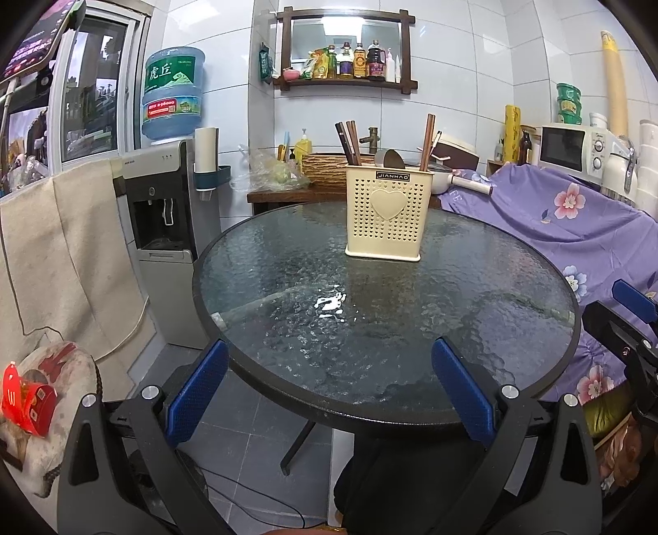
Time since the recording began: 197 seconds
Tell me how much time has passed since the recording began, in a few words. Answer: 197 seconds
What's the camera's distance to the spot near (392, 159) (mm)? No need to be exact. Return JSON. Answer: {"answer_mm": 379}
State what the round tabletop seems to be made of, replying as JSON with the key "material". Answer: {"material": "glass"}
i need the depth for point (514, 367)
Use mm. No need to be exact. Return JSON. Answer: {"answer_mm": 200}
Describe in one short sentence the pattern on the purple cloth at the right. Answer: The purple cloth has a pattern of flowers, some of them pink.
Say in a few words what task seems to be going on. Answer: Handling a utensil holder on a table
What's the distance from my viewpoint to the cream perforated utensil holder near (386, 212) (mm)? No need to be exact. Return JSON. Answer: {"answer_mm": 392}
